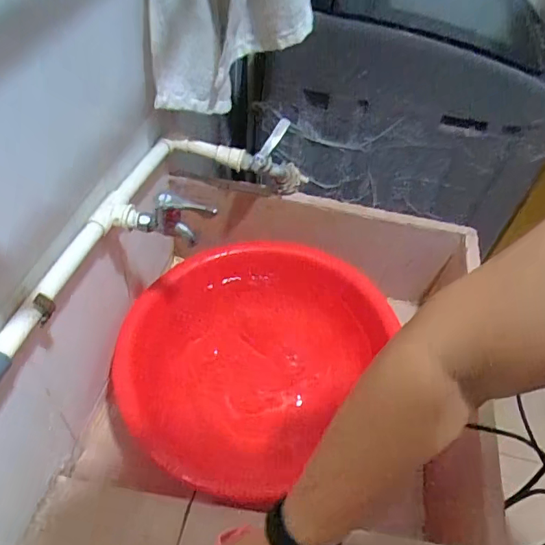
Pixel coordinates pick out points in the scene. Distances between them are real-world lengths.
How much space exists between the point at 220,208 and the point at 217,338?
22.8 cm

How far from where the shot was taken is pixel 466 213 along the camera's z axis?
999 mm

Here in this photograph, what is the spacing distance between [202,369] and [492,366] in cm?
48.1

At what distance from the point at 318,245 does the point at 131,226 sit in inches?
14.18

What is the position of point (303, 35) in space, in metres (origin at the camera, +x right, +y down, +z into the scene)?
(0.039, -0.302, 0.603)

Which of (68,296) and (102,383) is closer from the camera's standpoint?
(68,296)

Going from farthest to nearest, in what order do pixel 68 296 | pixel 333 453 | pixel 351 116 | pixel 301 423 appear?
pixel 351 116, pixel 301 423, pixel 68 296, pixel 333 453

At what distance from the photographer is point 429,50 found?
795mm

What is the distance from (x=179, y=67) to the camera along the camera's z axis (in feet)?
1.882

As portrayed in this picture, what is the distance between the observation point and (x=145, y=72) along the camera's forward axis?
59.2 cm

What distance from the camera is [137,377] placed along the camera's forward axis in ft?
2.082

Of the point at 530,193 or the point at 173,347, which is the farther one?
the point at 530,193

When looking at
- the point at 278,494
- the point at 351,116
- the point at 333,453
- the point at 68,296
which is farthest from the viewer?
the point at 351,116

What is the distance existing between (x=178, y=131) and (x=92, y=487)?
0.481 m

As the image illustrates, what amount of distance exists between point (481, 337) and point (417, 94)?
0.653 meters

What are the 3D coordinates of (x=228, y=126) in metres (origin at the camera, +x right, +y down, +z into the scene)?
(-0.066, -0.220, 0.712)

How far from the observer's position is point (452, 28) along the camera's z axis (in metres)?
0.835

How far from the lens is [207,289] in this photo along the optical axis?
0.747 metres

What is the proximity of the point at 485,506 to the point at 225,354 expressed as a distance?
1.298 feet

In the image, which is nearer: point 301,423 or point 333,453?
point 333,453

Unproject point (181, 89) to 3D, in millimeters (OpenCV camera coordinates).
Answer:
(-114, -229, 594)

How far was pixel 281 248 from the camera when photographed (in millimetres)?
760

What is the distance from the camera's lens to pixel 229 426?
65.9 cm
